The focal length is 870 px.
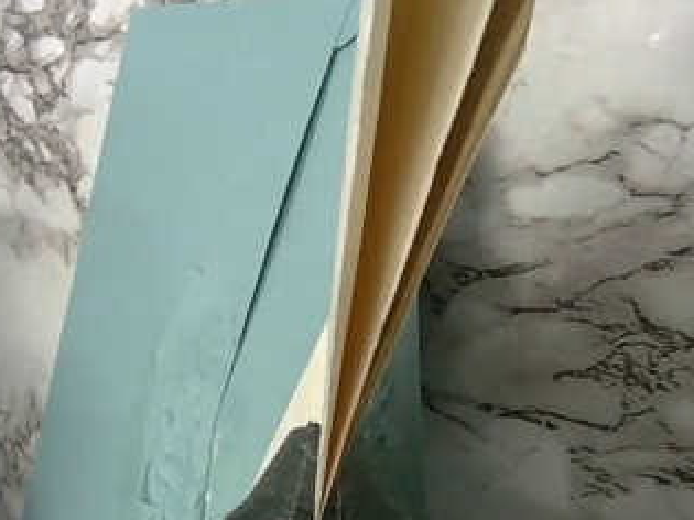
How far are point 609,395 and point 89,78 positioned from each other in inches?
8.31

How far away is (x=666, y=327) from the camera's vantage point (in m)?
0.14

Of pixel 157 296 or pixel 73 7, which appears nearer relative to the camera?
pixel 157 296

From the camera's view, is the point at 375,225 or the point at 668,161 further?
the point at 668,161

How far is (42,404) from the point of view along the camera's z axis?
0.906 feet

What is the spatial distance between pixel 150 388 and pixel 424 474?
0.317 ft

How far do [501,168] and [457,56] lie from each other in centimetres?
7.7

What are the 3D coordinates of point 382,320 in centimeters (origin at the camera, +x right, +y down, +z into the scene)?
(0.4, 0.7, 10.1)

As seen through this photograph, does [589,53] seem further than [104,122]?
No

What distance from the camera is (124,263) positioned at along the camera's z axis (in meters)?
0.26

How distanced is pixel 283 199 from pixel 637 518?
0.374 feet

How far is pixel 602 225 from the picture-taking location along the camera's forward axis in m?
0.16

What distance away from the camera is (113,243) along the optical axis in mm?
264

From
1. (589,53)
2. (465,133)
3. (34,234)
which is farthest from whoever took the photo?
(34,234)

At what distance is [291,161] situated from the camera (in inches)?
8.46

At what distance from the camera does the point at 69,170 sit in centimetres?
29.1

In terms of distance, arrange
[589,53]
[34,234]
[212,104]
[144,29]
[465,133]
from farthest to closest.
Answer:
[34,234], [144,29], [212,104], [589,53], [465,133]

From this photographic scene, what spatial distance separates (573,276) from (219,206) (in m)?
0.11

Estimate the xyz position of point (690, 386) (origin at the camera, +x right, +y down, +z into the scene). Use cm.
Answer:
(5.7, 2.1, 14.0)

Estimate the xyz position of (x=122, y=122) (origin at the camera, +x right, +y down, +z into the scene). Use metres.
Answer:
(-0.069, -0.042, 0.272)

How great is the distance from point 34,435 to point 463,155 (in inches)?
8.75

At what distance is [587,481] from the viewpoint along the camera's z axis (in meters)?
0.15

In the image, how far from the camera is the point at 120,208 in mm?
264
